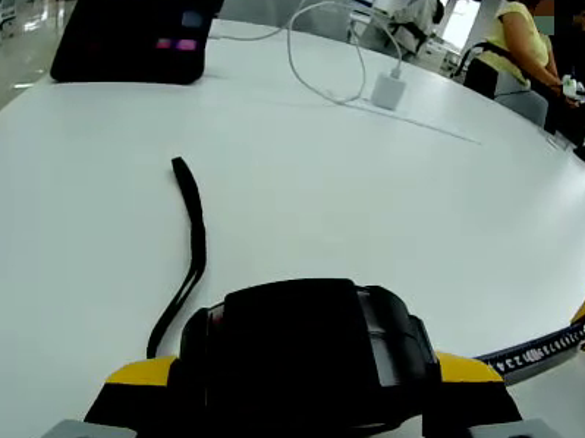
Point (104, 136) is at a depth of 26cm.
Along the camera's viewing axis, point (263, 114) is 35cm out.
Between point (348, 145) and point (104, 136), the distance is 26cm.
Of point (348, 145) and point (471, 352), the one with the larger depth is point (348, 145).
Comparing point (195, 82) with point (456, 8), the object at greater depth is point (456, 8).
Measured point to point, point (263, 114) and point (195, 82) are 13cm apart.
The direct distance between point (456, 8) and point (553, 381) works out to 671cm.
